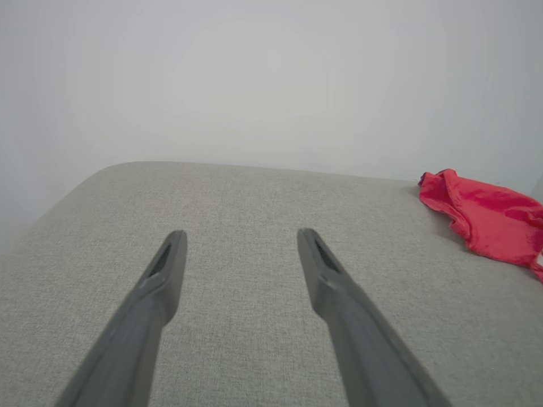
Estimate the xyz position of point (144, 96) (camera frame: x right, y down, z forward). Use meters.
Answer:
(-0.270, -0.229, 0.558)

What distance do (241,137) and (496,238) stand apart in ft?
1.541

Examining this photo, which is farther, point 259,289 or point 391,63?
point 391,63

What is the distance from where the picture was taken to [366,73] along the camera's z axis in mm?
567

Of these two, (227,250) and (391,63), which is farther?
(391,63)

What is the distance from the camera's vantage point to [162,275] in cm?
7.9

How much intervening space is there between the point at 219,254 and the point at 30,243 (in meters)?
0.225

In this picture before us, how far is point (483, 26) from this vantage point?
547mm

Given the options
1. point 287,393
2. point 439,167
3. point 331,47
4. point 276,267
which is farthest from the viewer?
point 439,167

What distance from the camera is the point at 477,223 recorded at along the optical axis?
36.0 centimetres

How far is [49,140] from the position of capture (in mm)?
592

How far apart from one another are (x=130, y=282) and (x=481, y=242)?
38.6 centimetres

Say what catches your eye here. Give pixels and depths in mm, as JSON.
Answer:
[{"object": "garment", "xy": [516, 232], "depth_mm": 372}]

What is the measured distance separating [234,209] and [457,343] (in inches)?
10.39

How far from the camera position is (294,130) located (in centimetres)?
61.8

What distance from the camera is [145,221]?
335mm

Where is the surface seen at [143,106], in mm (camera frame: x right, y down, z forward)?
(-277, -211, 570)

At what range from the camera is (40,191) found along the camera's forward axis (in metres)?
0.654
